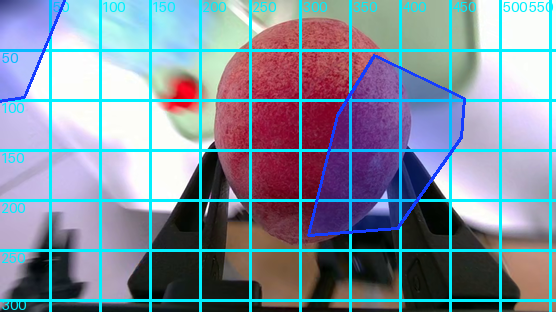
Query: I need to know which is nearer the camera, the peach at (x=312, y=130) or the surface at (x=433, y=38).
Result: The peach at (x=312, y=130).
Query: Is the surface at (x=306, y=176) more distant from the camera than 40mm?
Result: Yes.
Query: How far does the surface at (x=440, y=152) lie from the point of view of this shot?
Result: 280mm.
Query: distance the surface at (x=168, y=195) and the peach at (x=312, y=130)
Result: 577mm.
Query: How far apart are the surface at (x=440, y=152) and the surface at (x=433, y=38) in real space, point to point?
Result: 111mm.
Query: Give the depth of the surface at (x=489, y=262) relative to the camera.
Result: 74mm.
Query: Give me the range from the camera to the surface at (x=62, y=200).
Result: 650mm.
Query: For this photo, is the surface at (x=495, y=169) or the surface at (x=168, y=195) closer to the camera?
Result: The surface at (x=495, y=169).
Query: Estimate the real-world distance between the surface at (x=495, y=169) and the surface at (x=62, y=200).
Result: 814mm.
